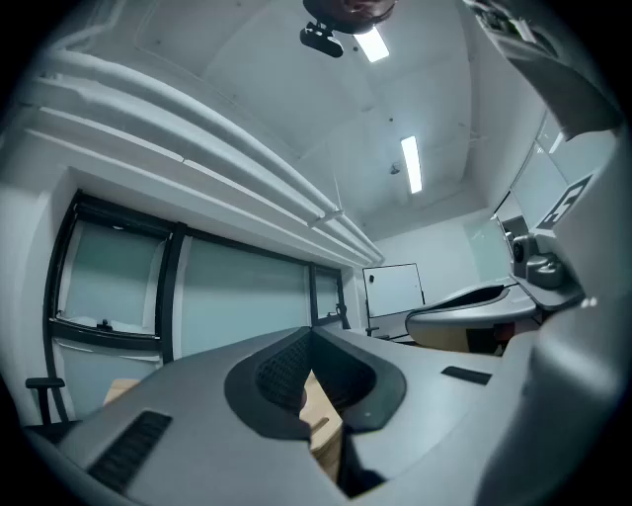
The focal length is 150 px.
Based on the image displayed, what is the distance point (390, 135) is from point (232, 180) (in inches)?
85.15

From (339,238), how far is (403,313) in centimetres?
214.9

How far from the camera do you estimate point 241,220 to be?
1.13 metres

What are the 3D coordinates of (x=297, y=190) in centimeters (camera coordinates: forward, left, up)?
(105.5, 10.9, 47.6)

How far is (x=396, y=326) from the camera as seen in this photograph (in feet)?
8.46

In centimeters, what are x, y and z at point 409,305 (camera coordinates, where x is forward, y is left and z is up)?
(240.3, -182.1, -98.3)

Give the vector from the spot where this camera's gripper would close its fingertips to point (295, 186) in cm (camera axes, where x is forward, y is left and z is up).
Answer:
(90.6, 12.8, 54.4)

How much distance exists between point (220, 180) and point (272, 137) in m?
1.18

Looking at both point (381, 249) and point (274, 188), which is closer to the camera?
point (274, 188)

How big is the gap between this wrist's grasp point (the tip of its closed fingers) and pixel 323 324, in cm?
230.8

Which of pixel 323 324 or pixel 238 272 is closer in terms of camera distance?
pixel 238 272

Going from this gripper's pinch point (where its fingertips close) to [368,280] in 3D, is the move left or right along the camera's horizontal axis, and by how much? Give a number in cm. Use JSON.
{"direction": "right", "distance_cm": 103.0}

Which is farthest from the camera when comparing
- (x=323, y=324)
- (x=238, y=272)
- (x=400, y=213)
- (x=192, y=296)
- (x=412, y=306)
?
(x=400, y=213)

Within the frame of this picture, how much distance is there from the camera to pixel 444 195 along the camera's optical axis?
8.418ft

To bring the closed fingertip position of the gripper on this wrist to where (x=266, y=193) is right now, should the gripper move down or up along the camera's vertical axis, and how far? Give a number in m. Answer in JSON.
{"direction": "up", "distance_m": 0.516}

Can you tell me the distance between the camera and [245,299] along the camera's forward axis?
1.34 meters

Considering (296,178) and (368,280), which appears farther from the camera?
(368,280)

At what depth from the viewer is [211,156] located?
0.68 meters

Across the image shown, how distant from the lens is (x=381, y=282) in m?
2.58

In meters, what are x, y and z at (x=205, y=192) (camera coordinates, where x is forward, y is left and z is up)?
(0.912, 0.788, 0.456)

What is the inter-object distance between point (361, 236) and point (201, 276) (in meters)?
1.92

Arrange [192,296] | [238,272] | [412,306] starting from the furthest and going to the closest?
[412,306], [238,272], [192,296]

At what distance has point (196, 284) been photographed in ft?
3.33

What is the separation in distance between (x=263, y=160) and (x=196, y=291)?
3.612 ft

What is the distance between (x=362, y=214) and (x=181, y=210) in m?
3.52

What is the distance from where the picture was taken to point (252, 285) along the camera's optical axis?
144.8 cm

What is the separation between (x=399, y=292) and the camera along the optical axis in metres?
2.50
